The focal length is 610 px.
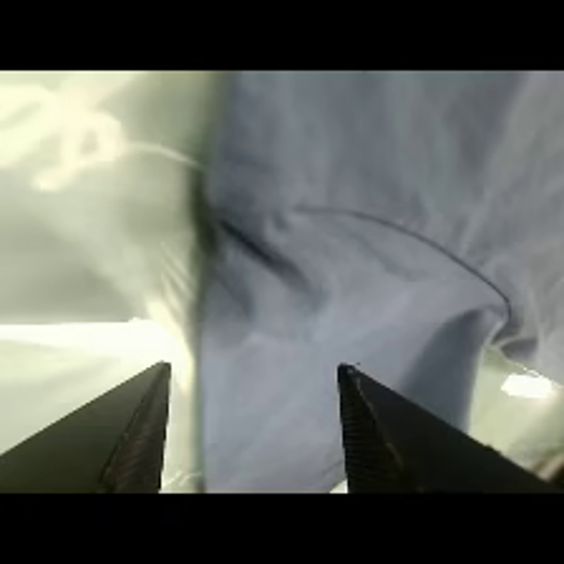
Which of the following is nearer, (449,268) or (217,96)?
(217,96)

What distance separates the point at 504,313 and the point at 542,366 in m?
0.120

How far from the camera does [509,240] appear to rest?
0.296 meters

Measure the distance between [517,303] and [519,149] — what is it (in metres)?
0.114

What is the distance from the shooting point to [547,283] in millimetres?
351

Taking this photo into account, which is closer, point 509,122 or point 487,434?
point 509,122

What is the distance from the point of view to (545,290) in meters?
0.356

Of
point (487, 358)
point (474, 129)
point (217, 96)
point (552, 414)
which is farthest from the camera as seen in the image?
point (552, 414)

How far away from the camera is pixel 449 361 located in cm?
32.9

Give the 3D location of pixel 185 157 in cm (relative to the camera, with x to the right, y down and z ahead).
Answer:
(-2.2, -3.7, 16.8)

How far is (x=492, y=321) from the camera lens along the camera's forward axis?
324 mm

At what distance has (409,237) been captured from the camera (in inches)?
9.79

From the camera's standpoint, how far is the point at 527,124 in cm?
24.6

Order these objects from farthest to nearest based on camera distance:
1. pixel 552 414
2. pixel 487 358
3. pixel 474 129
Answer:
pixel 552 414 → pixel 487 358 → pixel 474 129

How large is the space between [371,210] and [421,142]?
3.0 cm

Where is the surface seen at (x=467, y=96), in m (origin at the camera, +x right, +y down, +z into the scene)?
(0.073, -0.069, 0.215)

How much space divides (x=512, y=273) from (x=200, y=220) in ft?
0.657

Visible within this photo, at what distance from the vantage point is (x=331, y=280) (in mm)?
229

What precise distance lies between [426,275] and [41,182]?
0.579 ft

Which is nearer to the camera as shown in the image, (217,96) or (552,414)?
(217,96)

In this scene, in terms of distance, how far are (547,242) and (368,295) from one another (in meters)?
0.131

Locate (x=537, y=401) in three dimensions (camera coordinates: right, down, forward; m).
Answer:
(0.217, 0.087, 0.478)

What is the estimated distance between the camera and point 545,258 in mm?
330
